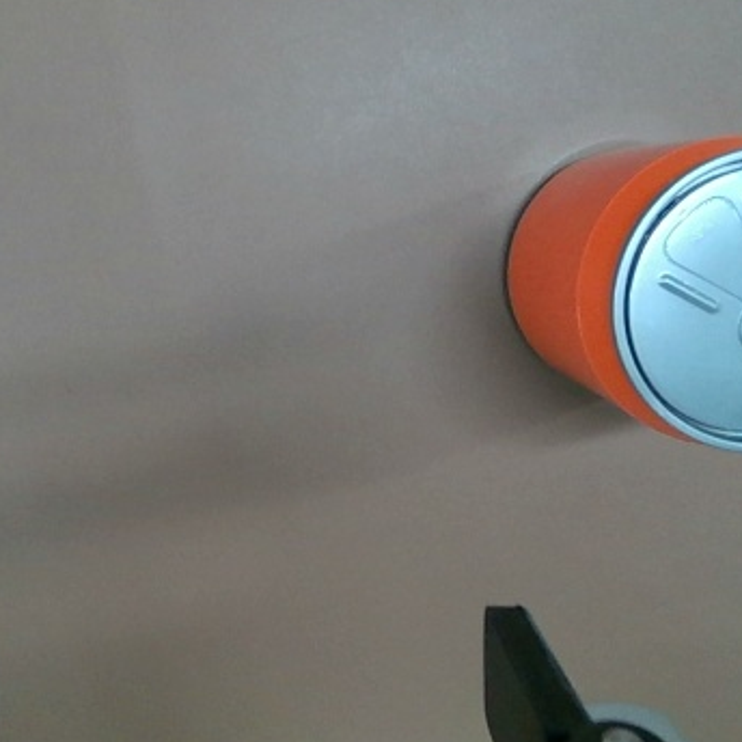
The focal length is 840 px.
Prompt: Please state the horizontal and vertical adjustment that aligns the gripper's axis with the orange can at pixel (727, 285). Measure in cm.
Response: Right: 24.7 cm; up: 4.3 cm.

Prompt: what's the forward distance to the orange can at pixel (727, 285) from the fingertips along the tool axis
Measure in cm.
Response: Roughly 28.7 cm.

